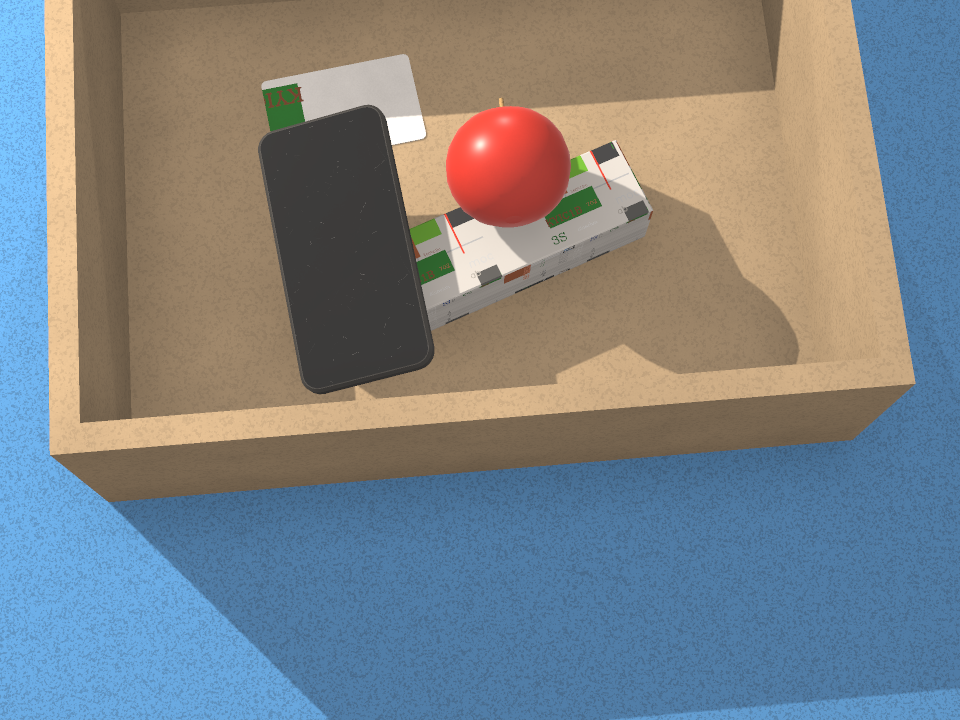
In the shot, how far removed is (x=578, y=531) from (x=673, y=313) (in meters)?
0.132

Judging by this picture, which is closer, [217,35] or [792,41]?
[792,41]

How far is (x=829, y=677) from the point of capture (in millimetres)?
792

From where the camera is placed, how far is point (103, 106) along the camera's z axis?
0.814m

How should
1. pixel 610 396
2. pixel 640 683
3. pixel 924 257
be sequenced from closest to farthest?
pixel 610 396
pixel 640 683
pixel 924 257

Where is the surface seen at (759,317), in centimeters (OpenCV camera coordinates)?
(15.4, -2.3, 84.1)

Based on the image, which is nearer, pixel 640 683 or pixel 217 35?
pixel 640 683

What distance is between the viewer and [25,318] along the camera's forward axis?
839 millimetres

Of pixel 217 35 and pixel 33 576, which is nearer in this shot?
pixel 33 576

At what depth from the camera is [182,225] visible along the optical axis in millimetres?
852

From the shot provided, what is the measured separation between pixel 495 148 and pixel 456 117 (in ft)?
0.409

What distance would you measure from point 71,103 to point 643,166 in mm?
315

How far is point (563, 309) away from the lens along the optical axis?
841 millimetres

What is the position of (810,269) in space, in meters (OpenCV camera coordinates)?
(0.180, -0.049, 0.830)

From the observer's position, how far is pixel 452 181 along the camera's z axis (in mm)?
772

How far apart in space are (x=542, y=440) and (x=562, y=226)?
12.2 centimetres

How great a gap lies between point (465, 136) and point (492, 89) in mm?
120

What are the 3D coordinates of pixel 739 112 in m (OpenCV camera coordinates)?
(0.148, -0.141, 0.874)

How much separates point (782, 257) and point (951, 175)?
0.112 meters

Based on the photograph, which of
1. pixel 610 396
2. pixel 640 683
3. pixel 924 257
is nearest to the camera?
pixel 610 396

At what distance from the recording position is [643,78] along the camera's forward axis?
879 mm

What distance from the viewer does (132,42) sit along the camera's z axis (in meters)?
0.881

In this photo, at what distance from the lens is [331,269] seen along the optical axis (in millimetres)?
789
